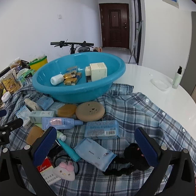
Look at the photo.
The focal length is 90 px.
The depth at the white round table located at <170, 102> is 28.3 cm.
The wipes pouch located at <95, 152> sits 15.9 cm from the camera.
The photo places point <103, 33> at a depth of 337.4 cm.
